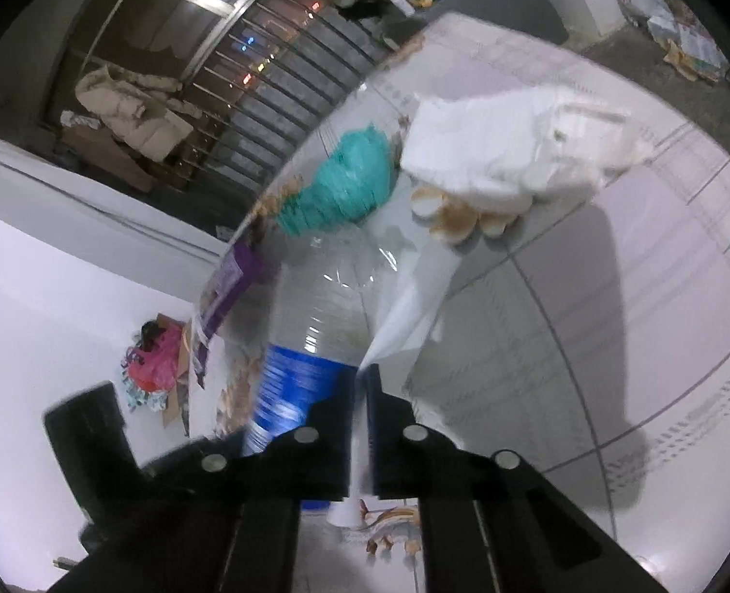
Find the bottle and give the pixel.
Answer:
(312, 333)

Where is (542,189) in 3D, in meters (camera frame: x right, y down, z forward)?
(0.093, -0.056, 0.130)

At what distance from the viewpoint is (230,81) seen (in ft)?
5.273

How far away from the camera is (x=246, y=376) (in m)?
0.293

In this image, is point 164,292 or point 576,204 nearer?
point 576,204

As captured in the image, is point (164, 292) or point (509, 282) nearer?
point (509, 282)

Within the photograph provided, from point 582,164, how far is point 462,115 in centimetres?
10.8

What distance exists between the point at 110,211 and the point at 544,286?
5.309 ft

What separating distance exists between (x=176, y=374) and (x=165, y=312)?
0.316 meters

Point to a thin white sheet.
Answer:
(404,308)

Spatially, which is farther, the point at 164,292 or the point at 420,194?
the point at 164,292

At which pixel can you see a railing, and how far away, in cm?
(282, 101), 185.8 cm

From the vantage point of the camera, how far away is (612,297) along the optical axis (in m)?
0.093

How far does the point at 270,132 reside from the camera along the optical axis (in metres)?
2.040

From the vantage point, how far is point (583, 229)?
110 millimetres

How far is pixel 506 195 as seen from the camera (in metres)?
0.139

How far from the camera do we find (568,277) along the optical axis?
0.110 meters

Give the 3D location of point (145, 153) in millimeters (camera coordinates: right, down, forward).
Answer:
(-1345, -902, 1321)

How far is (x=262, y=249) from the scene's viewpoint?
1.213ft

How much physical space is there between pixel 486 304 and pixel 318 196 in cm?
13.5
